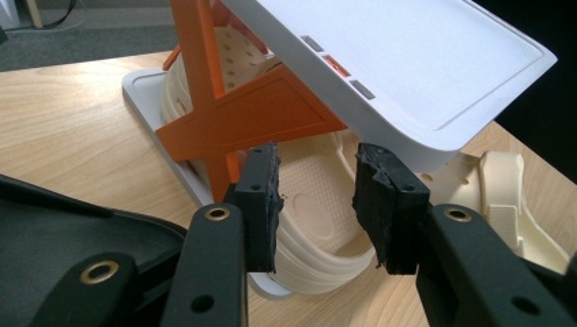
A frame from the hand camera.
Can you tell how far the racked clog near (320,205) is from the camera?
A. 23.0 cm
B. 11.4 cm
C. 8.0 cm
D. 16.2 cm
A
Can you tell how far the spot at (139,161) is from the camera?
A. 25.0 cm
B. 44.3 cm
A
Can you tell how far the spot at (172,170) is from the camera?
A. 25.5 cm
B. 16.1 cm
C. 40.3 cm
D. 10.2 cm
A
